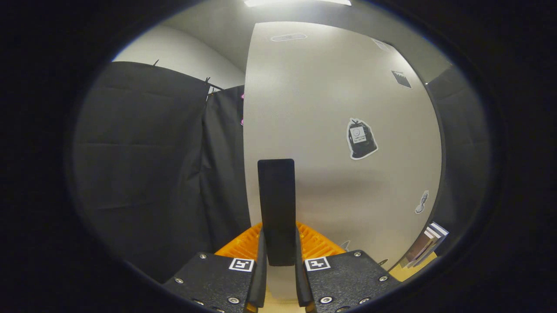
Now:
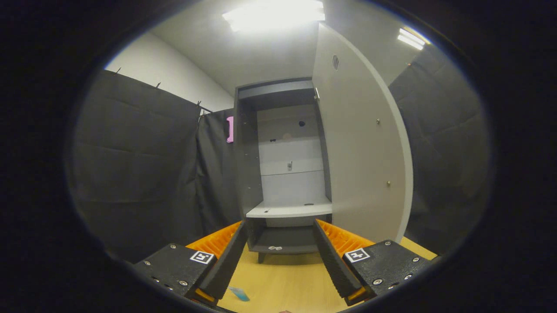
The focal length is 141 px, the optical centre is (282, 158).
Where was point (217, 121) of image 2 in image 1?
[229, 99]
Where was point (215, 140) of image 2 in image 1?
[226, 123]
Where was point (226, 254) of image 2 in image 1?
on the gripper
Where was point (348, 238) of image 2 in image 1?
on the gripper
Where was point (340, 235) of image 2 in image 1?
on the gripper
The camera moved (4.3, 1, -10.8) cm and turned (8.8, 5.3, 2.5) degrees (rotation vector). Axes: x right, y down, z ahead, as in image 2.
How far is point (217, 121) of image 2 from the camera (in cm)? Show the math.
Same point in image 1: (229, 99)
Lens distortion: too large to triangulate
Depth: about 111.4 cm
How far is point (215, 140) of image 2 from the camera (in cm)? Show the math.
Same point in image 1: (226, 123)
Lens distortion: too large to triangulate
Depth: about 107.3 cm
